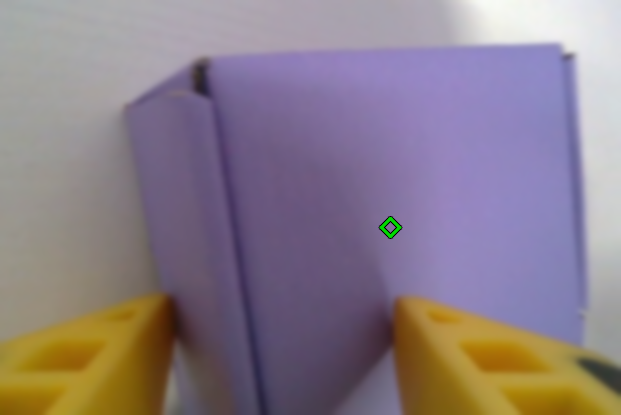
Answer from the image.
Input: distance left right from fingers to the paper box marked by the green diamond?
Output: My estimate is 0.024 meters right.
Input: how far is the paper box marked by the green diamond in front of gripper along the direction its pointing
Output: 0.014 meters along the approach axis.
